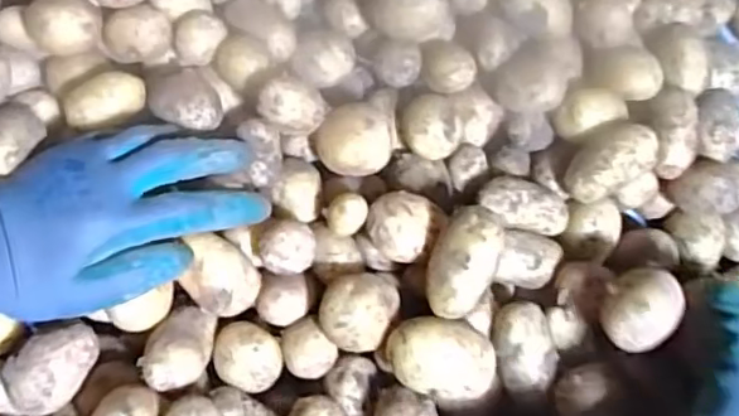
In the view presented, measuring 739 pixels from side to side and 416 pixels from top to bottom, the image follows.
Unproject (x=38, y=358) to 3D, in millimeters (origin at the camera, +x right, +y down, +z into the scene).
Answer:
(-186, 85, 403)

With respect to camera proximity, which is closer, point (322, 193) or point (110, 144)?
point (110, 144)

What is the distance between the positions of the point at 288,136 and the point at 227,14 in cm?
9.7

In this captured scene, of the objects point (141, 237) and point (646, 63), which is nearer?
point (141, 237)

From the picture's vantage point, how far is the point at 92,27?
456mm

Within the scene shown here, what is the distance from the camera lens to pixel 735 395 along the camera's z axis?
356 mm

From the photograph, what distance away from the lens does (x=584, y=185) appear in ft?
1.519

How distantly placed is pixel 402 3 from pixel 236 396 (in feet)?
0.877

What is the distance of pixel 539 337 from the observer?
0.430 meters

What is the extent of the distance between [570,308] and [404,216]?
0.393 ft

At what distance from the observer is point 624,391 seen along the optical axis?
415mm

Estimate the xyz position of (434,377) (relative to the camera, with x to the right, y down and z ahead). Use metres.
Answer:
(0.037, 0.096, 0.408)

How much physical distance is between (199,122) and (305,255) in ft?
0.357

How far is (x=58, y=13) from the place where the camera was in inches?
17.49

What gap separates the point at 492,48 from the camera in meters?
0.489

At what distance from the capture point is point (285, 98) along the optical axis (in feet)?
1.431

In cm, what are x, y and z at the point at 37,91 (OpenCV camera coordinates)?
(-22.2, -7.8, 47.9)

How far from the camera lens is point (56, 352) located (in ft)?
1.327

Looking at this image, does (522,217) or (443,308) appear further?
(522,217)

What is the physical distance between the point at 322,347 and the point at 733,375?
228mm

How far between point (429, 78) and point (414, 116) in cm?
3.4
